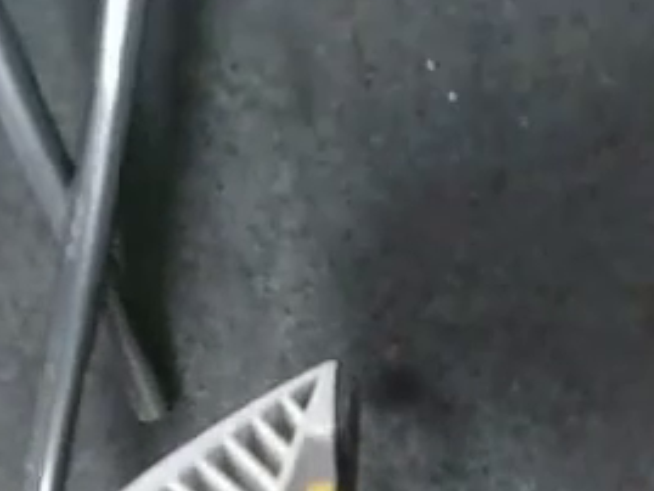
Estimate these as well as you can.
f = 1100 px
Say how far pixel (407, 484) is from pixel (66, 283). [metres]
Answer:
0.046 metres.
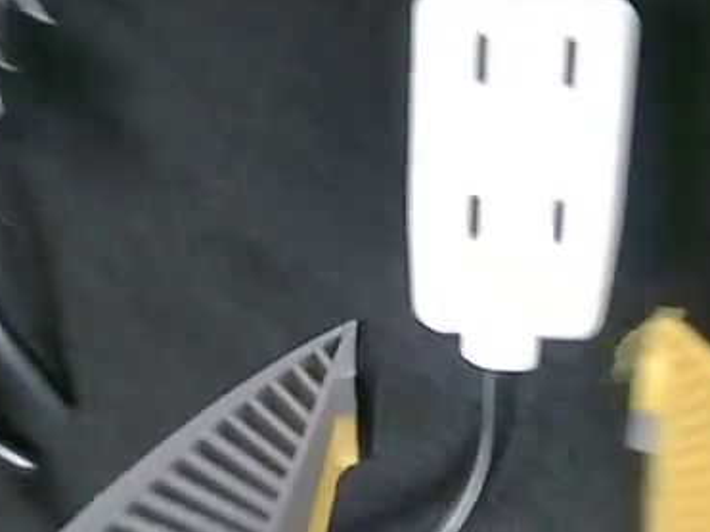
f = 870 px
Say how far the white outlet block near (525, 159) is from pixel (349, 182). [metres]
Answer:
0.046 metres.
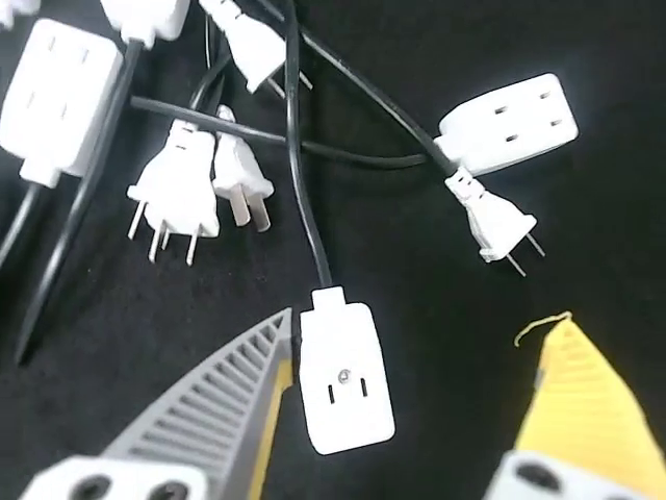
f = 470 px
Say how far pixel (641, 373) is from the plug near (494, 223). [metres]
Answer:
0.097 metres.
